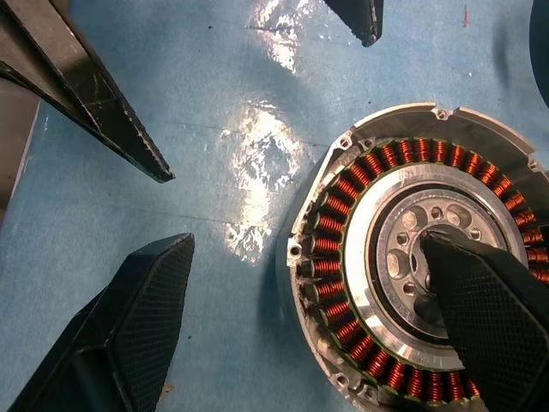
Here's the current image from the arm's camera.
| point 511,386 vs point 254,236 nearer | Point 511,386. |
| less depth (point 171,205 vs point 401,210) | Point 401,210. |
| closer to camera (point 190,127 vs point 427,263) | Point 427,263. |
